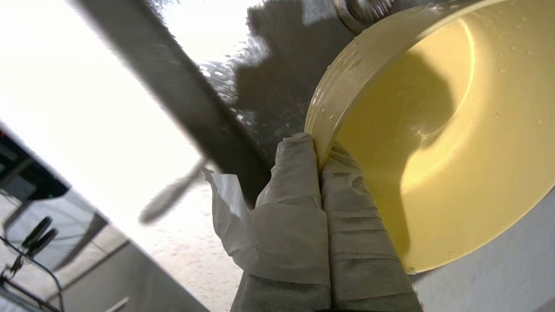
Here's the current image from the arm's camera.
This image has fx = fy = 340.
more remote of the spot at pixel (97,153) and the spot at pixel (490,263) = spot at pixel (490,263)
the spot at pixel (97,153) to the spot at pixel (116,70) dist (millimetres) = 63
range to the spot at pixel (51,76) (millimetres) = 231
